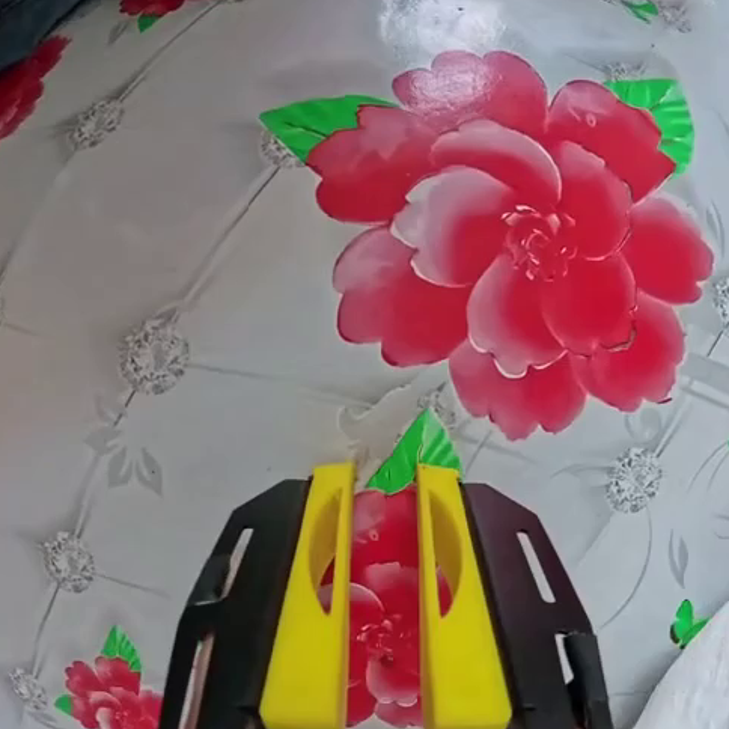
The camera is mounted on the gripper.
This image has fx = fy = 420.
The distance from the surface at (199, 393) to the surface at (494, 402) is 13.7 cm.
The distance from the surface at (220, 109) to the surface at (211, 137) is 1.9 cm.
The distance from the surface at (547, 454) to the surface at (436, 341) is 7.6 cm.
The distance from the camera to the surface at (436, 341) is 19.2 cm.
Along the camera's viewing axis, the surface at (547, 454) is 18.8 cm out.
